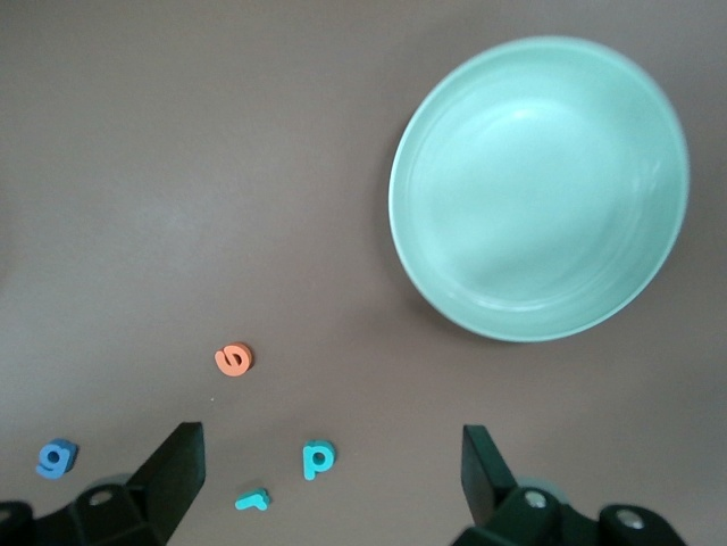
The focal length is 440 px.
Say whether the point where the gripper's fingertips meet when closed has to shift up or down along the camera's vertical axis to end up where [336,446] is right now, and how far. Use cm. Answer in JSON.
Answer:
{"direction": "down", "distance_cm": 8.2}

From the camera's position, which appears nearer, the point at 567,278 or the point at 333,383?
the point at 567,278

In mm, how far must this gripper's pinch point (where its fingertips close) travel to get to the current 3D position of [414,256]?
168

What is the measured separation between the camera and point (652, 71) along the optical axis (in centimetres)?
29.8

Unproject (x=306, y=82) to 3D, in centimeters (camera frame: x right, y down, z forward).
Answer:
(-4.2, -13.4, 30.5)

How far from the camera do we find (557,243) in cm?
32.0

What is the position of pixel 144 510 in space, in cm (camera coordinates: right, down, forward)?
(-5.7, 6.1, 11.2)

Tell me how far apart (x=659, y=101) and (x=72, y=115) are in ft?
1.317

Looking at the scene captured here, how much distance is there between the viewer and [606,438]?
1.162 ft

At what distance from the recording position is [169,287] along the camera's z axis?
1.109 feet

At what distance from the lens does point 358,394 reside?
352 mm

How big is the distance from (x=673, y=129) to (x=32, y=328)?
1.607 ft

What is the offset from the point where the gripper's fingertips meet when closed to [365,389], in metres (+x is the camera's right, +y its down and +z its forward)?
(0.010, 0.032, 0.187)

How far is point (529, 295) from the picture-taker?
326 millimetres

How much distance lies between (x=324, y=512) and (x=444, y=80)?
0.352 metres

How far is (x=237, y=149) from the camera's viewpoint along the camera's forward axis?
0.316 meters

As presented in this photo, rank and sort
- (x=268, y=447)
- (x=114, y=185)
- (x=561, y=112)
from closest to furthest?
(x=561, y=112) → (x=114, y=185) → (x=268, y=447)

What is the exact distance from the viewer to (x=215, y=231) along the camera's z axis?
12.93 inches

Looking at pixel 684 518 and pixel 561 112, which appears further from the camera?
pixel 684 518

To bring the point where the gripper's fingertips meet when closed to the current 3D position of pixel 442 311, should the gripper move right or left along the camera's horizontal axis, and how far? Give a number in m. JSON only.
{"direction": "right", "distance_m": 0.064}

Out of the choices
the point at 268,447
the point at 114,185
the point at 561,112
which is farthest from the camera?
the point at 268,447

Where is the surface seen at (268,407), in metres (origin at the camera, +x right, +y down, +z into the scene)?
(-0.079, 0.108, 0.356)

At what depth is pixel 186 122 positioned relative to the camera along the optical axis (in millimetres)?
313

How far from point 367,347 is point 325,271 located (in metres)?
0.068

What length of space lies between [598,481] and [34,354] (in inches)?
18.66

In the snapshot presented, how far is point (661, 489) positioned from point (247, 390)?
35.3 cm
